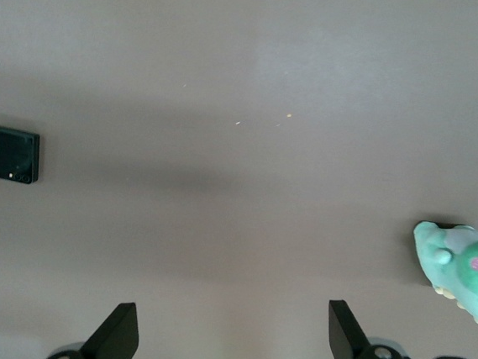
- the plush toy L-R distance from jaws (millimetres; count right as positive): 301
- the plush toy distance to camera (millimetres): 426
